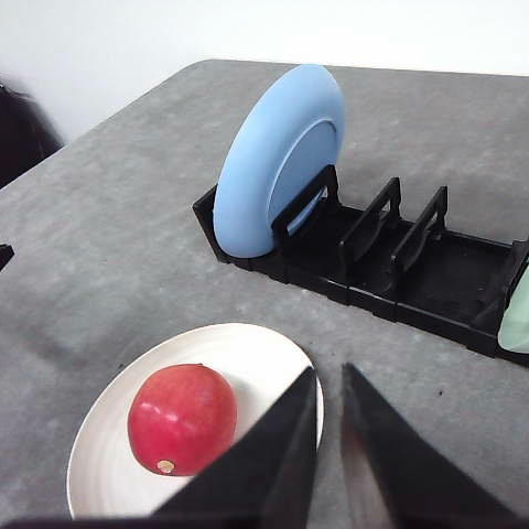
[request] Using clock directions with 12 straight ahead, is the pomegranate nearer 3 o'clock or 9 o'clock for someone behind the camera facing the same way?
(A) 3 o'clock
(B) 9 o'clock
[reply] (B)
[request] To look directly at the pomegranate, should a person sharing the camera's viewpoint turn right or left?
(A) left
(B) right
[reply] (A)
